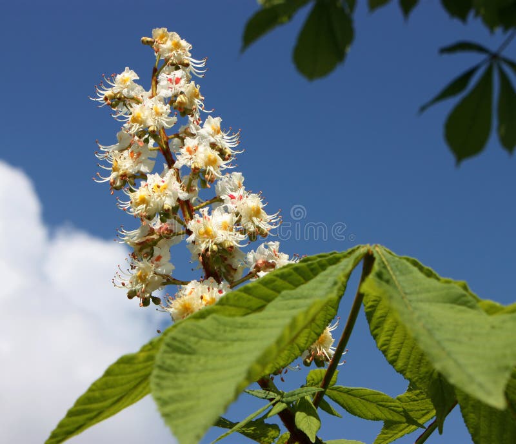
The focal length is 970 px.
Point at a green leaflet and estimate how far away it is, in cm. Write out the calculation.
Location: (471, 119)
Edge pixels: (457, 163), (491, 64)
Span in pixels = √((491 − 457)² + (163 − 64)²) = 105 px
Actual span ≈ 13.0 cm
Depth = focal length × actual span / span in pixels = 970 × 13.0 / 105 = 120.1 cm
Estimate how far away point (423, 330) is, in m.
1.23
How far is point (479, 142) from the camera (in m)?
1.21
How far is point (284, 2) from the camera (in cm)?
115.7
